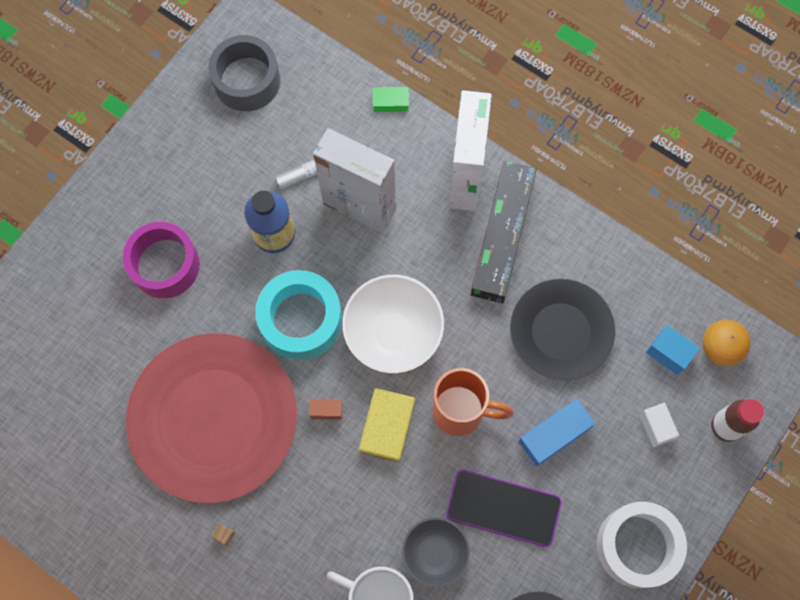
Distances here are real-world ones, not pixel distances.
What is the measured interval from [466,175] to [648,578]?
22.17 inches

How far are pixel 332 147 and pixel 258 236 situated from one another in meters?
0.18

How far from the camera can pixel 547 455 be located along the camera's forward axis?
1447 millimetres

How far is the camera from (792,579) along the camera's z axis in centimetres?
201.8

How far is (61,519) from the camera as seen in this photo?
146.2 centimetres

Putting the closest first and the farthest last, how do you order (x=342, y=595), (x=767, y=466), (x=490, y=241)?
(x=342, y=595)
(x=490, y=241)
(x=767, y=466)

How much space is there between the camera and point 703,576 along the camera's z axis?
202.0 cm

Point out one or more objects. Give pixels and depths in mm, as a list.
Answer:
- sponge [387, 425]: 1465 mm
- plate [211, 417]: 1494 mm

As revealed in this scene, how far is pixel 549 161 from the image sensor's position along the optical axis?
224.7 centimetres

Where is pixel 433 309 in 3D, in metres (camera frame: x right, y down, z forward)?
(0.045, 0.013, 1.505)

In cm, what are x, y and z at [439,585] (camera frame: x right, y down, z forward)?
(5.0, 36.4, 141.2)

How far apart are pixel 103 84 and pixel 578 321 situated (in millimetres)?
1254

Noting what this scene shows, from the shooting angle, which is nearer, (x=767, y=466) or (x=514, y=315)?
(x=514, y=315)

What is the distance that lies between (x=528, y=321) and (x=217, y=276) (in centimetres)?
43.8

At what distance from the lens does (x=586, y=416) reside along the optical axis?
4.791 ft

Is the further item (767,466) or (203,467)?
(767,466)

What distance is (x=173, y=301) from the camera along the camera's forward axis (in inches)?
60.76

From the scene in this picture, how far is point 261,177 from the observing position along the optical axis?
159.3cm
